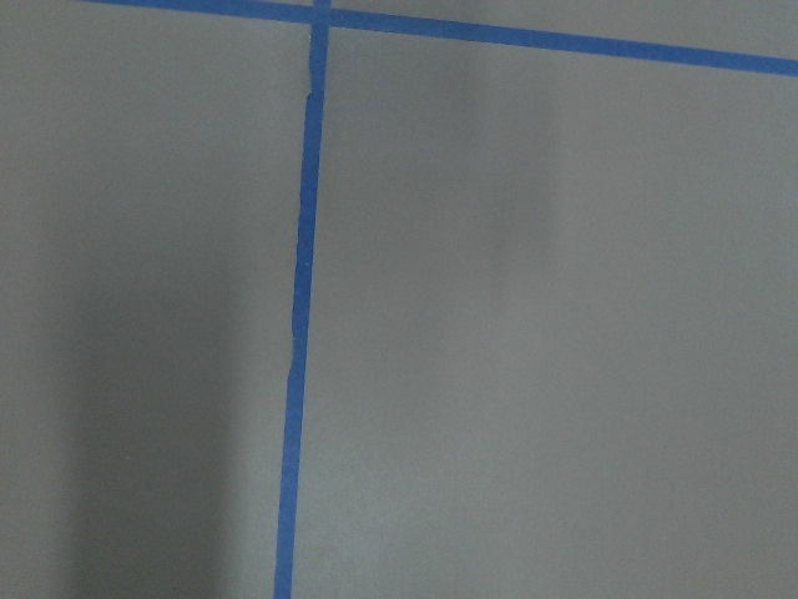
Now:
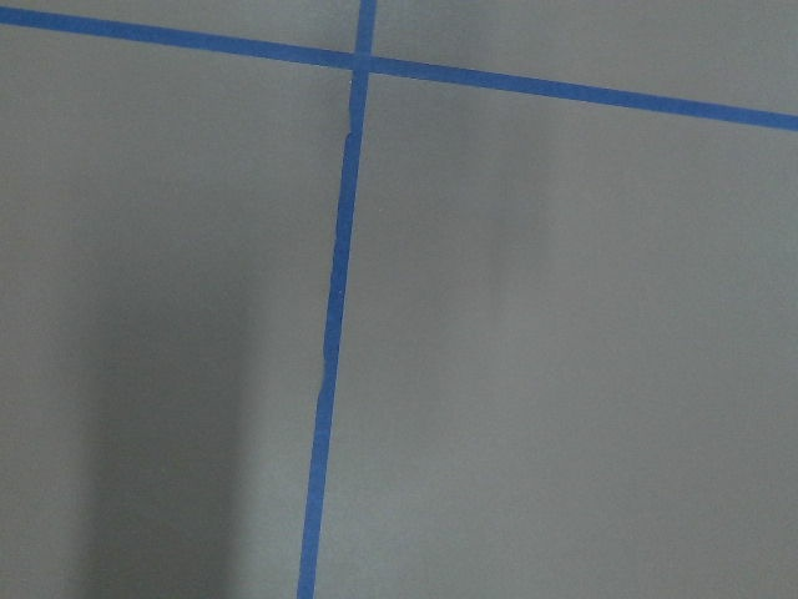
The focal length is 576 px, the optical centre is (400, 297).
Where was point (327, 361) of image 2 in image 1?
[296, 338]
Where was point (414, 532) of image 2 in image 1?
[395, 513]
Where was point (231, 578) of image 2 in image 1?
[205, 566]
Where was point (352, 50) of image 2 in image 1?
[310, 3]
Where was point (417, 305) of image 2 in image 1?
[389, 275]
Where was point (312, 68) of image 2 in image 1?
[267, 23]
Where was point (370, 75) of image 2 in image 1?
[331, 29]
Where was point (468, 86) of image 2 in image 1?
[437, 38]
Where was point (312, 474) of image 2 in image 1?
[285, 457]
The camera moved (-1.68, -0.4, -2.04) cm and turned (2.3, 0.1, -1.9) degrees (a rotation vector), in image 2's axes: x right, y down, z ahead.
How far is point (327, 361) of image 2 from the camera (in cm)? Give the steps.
Same point in image 1: (296, 338)
Lens distortion: small
With the camera's turn undone = (296, 338) rotated by (-2.3, -0.1, 1.9) degrees = (293, 358)
Shift in x = 293 - 327 = -34 px
Pixels from centre = 293 - 400 = -107 px
Depth = (focal length * move right - pixels from centre * move ahead) / shift = (576 * (-1.68) - (-107) * (-2.04)) / (-34) = (-967.68 - 218.28) / (-34) = -1185.96 / (-34) = 34.9 cm
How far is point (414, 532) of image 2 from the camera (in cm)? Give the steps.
Same point in image 1: (395, 513)
Lens distortion: small
With the camera's turn undone = (395, 513) rotated by (-2.3, -0.1, 1.9) degrees = (386, 539)
Shift in x = 386 - 414 = -28 px
Pixels from centre = 386 - 400 = -14 px
Depth = (focal length * move right - pixels from centre * move ahead) / shift = (576 * (-1.68) - (-14) * (-2.04)) / (-28) = (-967.68 - 28.56) / (-28) = -996.24 / (-28) = 35.6 cm
